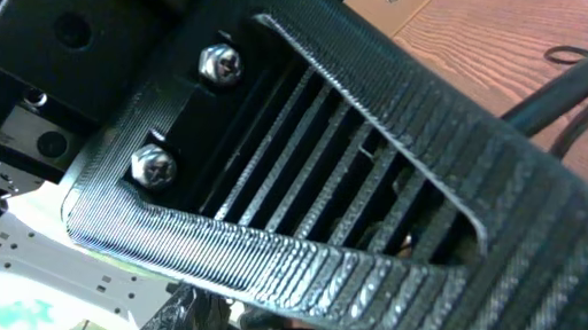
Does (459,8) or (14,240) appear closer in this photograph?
(14,240)

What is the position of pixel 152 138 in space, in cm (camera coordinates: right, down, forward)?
(-2.4, -0.5, 6.1)

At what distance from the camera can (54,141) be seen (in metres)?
0.071

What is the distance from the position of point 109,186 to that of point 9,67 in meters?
0.026

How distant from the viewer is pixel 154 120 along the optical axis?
0.201 ft

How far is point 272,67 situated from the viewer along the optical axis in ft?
0.209

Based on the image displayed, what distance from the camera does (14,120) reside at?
0.067 meters

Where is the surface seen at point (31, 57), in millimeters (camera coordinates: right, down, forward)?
(-44, -18, 58)

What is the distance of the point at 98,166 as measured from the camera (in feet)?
0.203

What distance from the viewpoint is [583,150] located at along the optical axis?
35.0cm

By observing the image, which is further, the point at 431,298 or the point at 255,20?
the point at 255,20

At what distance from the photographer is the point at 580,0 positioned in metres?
0.477

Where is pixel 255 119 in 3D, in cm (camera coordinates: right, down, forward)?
(-0.6, -0.8, 6.2)

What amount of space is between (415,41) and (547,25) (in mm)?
268

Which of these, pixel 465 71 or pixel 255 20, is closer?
pixel 255 20

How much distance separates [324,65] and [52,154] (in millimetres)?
58

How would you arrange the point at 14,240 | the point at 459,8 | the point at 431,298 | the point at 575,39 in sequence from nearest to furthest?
1. the point at 431,298
2. the point at 14,240
3. the point at 575,39
4. the point at 459,8

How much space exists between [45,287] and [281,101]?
36.7 cm

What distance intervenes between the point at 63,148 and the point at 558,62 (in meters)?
0.507

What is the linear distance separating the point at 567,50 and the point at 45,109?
0.519 metres

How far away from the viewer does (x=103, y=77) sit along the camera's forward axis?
63 mm

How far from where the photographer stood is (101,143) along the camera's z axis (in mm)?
64

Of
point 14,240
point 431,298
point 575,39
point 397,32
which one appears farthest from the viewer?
point 397,32
